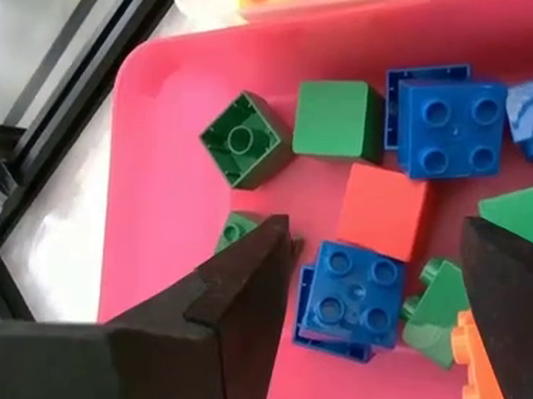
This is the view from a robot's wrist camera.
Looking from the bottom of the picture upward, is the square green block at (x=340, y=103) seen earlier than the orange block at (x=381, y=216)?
no
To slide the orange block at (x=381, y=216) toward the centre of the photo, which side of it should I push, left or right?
right
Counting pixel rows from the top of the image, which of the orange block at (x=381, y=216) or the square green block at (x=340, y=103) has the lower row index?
the square green block
